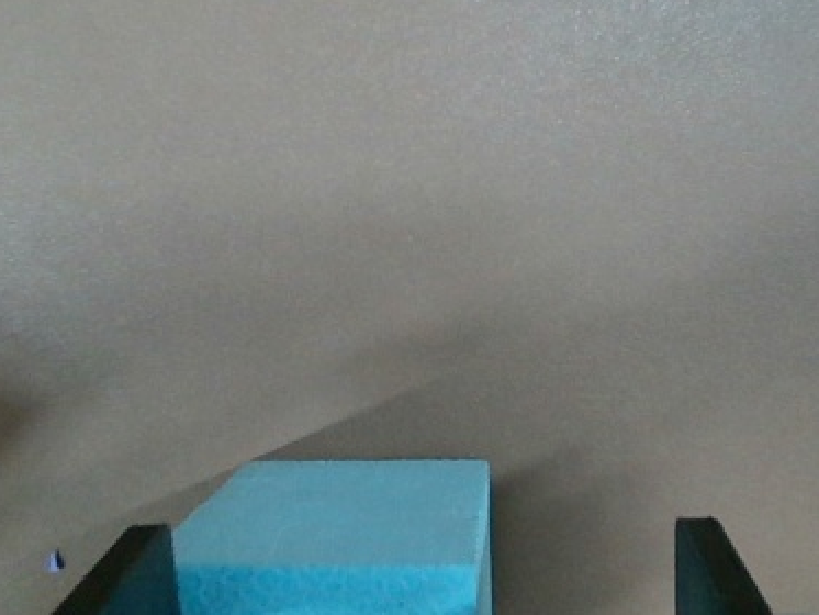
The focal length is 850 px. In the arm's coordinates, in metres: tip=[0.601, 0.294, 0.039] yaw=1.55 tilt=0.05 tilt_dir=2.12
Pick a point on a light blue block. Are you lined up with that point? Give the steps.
Light blue block: at (337, 611)
Going straight down, the gripper lands at: (427, 528)
Gap right in the image ≈ -0.015 m
Gap up in the image ≈ -0.007 m
Image right, in the arm's axes = (cos(yaw), sin(yaw)) = (cos(1.55), sin(1.55)) = (0.021, 1.000)
Image up, in the arm's axes = (-sin(yaw), cos(yaw)) = (-1.000, 0.021)
Move = gap right · image right + gap up · image up = -0.015 · (0.021, 1.000) + (-0.007) · (-1.000, 0.021) = (0.007, -0.015) m
Target = tip + move = (0.601, 0.294) + (0.007, -0.015) = (0.608, 0.279) m
Length of the move = √(0.007² + (-0.015)²) = 0.017 m
Lined up (within 0.02 m)? 0.017 < 0.02, so yes
